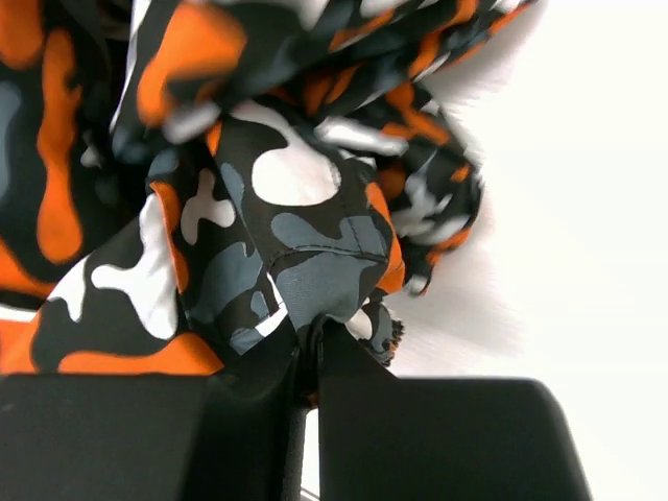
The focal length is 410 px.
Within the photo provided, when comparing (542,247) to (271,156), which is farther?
(542,247)

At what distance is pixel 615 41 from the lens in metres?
0.188

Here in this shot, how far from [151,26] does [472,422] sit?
0.492ft

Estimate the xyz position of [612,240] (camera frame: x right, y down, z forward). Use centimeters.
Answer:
(14.5, -0.8, 21.0)

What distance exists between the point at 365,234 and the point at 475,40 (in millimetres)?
116

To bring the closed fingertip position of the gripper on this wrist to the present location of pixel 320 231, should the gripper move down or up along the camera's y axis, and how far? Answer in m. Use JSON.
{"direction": "up", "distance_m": 0.025}

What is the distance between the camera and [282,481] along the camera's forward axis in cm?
6.9

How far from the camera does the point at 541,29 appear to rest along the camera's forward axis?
0.198 m

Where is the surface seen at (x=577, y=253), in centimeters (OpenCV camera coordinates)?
(13.1, -0.2, 21.8)

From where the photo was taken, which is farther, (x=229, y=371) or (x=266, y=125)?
(x=266, y=125)

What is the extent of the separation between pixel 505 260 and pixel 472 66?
10.8 centimetres

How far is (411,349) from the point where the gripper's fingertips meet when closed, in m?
0.145

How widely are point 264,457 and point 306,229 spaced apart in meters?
0.080

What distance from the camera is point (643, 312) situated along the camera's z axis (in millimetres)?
214

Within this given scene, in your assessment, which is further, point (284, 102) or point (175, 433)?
point (284, 102)

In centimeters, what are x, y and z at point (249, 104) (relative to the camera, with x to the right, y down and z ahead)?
(-3.2, -5.8, 15.6)

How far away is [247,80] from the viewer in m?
0.140

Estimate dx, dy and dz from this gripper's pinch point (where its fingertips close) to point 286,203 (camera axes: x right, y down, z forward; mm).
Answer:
(-9, -34, -17)

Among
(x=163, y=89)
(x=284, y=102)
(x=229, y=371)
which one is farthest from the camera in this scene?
(x=284, y=102)

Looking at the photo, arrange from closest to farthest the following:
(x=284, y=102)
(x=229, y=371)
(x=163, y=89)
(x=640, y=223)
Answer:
(x=229, y=371)
(x=163, y=89)
(x=284, y=102)
(x=640, y=223)

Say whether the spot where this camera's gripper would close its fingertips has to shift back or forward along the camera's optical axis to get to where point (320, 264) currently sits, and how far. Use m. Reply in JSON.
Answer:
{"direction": "back", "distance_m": 0.027}

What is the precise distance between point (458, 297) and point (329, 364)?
0.185m

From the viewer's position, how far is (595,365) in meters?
0.231

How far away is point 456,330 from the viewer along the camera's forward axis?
258 millimetres

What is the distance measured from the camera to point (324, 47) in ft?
0.469

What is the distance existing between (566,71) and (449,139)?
6.9cm

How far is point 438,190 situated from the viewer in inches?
7.36
